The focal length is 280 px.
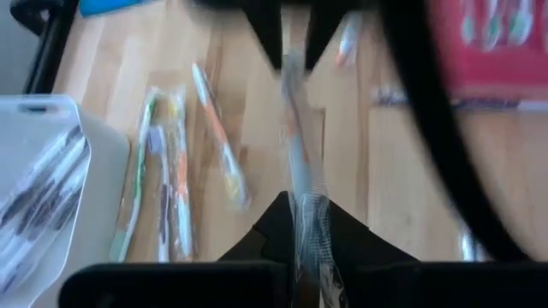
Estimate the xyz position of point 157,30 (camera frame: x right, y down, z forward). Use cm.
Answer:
(-15.5, -16.4, 35.7)

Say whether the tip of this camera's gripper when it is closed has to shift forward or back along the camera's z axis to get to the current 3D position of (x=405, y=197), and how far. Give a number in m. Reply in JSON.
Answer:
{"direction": "forward", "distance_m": 0.144}

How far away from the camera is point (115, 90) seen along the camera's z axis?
0.345m

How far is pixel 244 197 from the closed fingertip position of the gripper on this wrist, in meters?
0.168

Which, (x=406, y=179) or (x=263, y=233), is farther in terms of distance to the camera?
(x=406, y=179)

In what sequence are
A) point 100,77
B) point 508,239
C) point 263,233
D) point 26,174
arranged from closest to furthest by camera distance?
point 263,233 < point 508,239 < point 26,174 < point 100,77

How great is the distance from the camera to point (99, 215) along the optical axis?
27.1 cm

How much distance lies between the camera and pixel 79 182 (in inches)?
10.87

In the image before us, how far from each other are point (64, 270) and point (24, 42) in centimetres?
35.5

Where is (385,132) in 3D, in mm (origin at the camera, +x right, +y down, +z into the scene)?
(107, -24, 272)

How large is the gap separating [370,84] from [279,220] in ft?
0.810

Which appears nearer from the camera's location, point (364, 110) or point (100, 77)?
point (364, 110)

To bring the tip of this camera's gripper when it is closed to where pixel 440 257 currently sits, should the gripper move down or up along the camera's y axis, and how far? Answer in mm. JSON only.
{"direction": "down", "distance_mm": 67}

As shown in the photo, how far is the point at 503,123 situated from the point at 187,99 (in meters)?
0.322

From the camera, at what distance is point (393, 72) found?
286 mm

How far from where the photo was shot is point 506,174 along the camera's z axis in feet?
0.798

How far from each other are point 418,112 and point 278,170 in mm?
149

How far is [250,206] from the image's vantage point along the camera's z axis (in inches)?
10.90

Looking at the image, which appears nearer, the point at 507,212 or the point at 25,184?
the point at 507,212

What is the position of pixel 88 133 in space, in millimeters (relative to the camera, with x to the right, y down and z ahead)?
(-174, -22, 254)

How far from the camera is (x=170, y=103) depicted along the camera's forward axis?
31.1 cm

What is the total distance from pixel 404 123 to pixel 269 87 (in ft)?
0.476

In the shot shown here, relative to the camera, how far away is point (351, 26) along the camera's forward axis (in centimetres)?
30.3

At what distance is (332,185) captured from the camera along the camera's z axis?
268mm

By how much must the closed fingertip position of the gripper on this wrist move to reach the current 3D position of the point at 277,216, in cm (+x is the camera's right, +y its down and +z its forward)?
(-1.0, -0.1, -2.5)

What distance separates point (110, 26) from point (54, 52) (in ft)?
0.264

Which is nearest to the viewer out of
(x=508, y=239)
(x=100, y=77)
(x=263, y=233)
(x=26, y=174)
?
(x=263, y=233)
